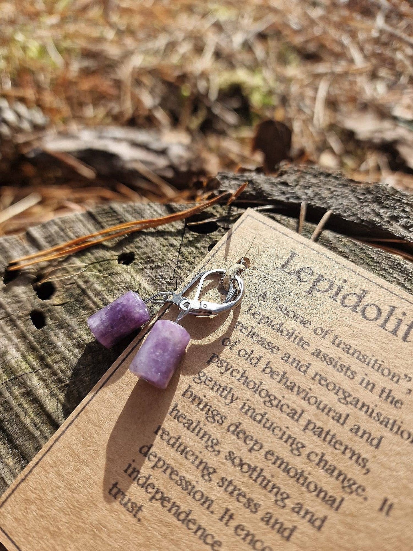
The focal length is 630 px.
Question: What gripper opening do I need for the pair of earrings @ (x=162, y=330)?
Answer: 1.7 cm

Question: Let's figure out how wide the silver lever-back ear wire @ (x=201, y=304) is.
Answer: 0.8 cm

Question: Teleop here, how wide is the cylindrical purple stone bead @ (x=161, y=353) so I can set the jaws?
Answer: 0.7 cm

